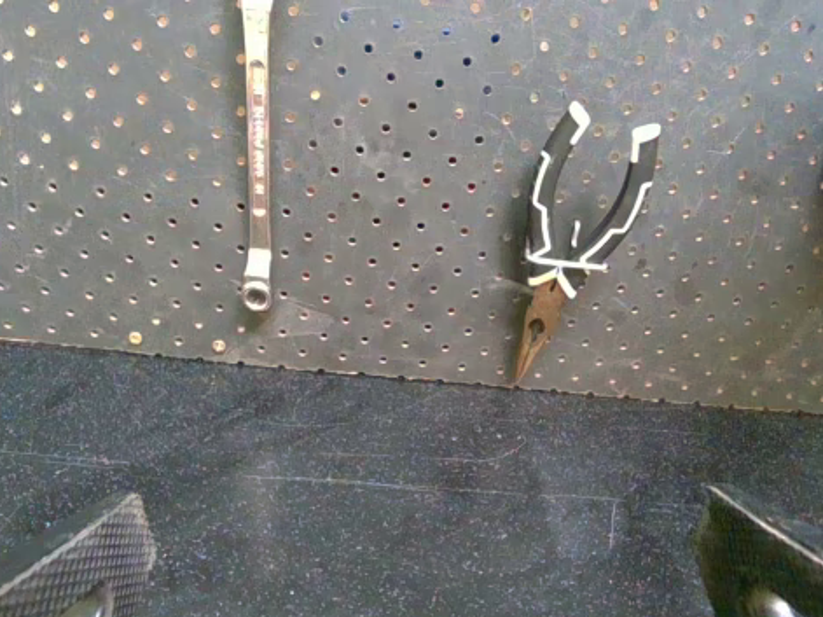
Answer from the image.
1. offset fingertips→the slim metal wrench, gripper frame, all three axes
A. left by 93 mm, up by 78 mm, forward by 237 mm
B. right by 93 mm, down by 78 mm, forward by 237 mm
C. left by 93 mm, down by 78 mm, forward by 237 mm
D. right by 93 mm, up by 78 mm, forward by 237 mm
A
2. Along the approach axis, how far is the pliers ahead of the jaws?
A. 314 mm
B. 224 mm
B
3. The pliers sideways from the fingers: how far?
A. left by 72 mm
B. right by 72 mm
B
